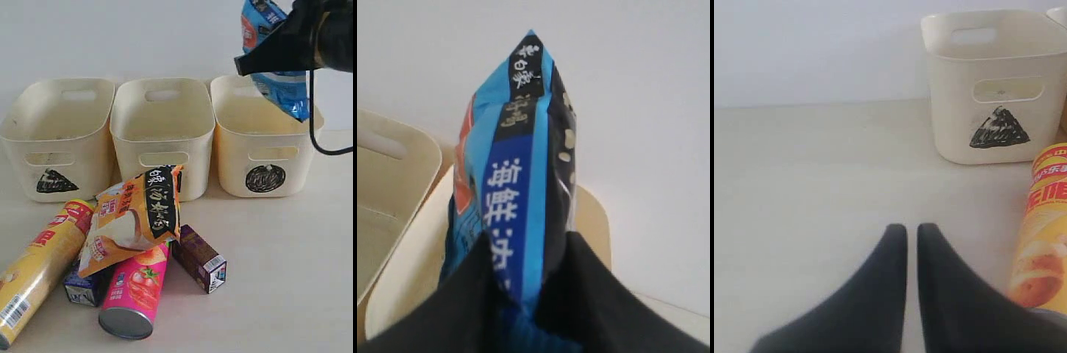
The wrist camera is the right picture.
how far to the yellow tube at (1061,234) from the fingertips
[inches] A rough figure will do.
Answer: 7 inches
